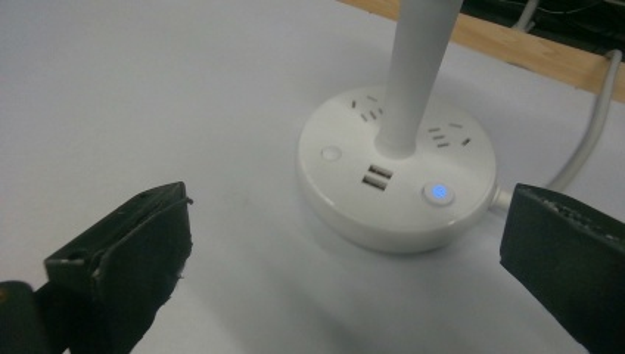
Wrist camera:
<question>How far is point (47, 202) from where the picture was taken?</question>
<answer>0.211 meters</answer>
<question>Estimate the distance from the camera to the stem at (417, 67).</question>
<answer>0.140 meters</answer>
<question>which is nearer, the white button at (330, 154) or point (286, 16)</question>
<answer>The white button at (330, 154)</answer>
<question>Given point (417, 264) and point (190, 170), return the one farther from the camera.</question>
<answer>Point (190, 170)</answer>
